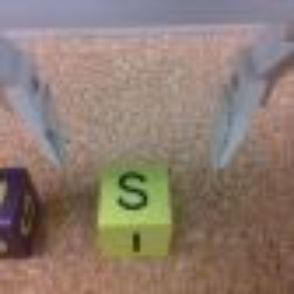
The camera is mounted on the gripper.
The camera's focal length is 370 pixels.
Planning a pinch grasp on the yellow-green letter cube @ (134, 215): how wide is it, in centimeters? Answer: 3.2 cm
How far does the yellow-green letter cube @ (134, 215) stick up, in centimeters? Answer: 3.5 cm
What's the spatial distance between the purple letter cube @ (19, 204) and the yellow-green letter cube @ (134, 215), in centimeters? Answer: 5.5 cm
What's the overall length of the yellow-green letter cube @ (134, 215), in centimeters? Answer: 4.6 cm
